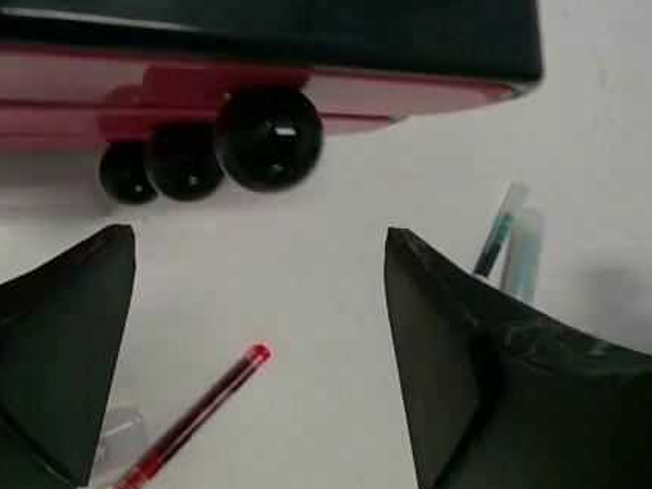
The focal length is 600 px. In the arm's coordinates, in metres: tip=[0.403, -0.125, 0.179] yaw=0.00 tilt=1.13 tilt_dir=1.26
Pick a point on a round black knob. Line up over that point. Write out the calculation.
Round black knob: at (267, 127)
Where the gripper would land: (78, 251)
Gap right in the picture ≈ 0.003 m
Gap up in the picture ≈ 0.029 m
Picture right, in the arm's axes = (cos(yaw), sin(yaw)) = (cos(0.00), sin(0.00)) = (1.000, 0.000)
Picture up, in the arm's axes = (-sin(yaw), cos(yaw)) = (0.000, 1.000)
Move = gap right * picture right + gap up * picture up = 0.003 * (1.000, 0.000) + 0.029 * (0.000, 1.000) = (0.003, 0.029) m
New position = tip + move = (0.403, -0.125) + (0.003, 0.029) = (0.406, -0.096) m
Length of the move = sqrt(0.003^2 + 0.029^2) = 0.029 m
Lined up already (within 0.02 m)? 0.029 >= 0.02, so no
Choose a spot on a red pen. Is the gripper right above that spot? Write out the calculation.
Red pen: at (172, 442)
Where the gripper would land: (78, 251)
Gap right in the picture ≈ 0.051 m
Gap up in the picture ≈ -0.093 m
Picture right, in the arm's axes = (cos(yaw), sin(yaw)) = (cos(0.00), sin(0.00)) = (1.000, 0.000)
Picture up, in the arm's axes = (-sin(yaw), cos(yaw)) = (0.000, 1.000)
Move = gap right * picture right + gap up * picture up = 0.051 * (1.000, 0.000) + (-0.093) * (0.000, 1.000) = (0.051, -0.093) m
New position = tip + move = (0.403, -0.125) + (0.051, -0.093) = (0.454, -0.218) m
Length of the move = sqrt(0.051^2 + (-0.093)^2) = 0.106 m
Lined up (within 0.02 m)? 0.106 >= 0.02, so no
